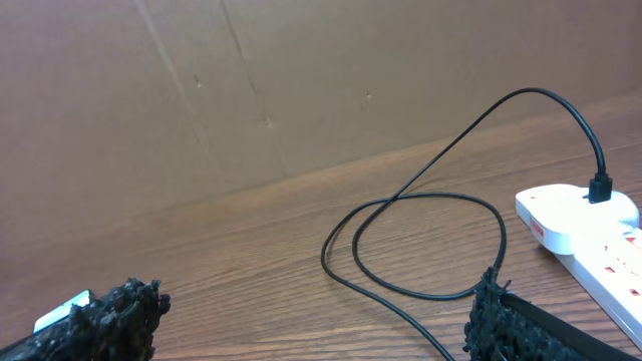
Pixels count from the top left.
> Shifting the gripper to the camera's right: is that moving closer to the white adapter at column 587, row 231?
yes
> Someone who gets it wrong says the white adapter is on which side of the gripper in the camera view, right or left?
left
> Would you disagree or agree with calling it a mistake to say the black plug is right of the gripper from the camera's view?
disagree
